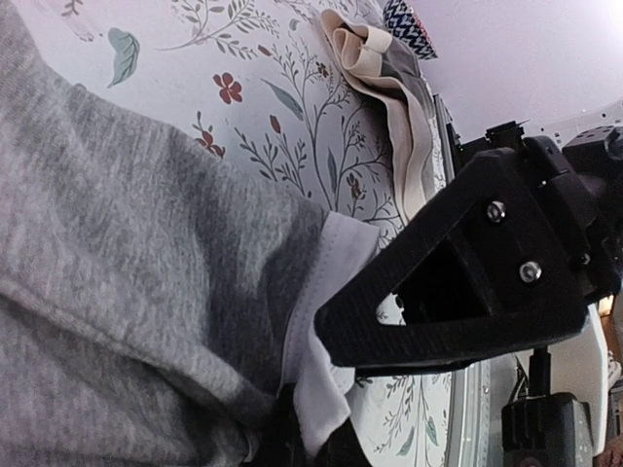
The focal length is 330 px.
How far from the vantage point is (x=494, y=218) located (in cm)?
9.0

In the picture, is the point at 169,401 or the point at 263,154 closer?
the point at 169,401

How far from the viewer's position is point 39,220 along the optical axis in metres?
0.061

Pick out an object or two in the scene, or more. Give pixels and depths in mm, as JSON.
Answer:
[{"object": "grey brief", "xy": [147, 253], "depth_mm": 84}]

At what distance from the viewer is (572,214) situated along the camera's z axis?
81mm

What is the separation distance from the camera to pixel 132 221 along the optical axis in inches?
3.24

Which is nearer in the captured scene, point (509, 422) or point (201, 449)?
point (201, 449)

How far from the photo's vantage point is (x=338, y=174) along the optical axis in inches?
7.27

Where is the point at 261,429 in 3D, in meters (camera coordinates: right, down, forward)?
(-0.015, 0.064, 0.093)

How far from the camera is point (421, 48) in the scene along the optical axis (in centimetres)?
39.1

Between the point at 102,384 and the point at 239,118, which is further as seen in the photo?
the point at 239,118

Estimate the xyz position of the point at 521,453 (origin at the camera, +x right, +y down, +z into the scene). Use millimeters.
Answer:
(85, 90, 93)

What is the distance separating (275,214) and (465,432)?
294 mm

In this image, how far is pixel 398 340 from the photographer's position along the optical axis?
0.077 meters

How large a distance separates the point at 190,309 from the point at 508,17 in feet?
2.501

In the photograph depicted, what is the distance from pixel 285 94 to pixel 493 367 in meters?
0.449

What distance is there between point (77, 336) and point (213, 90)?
0.104 m

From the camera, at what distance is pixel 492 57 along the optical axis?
0.585m
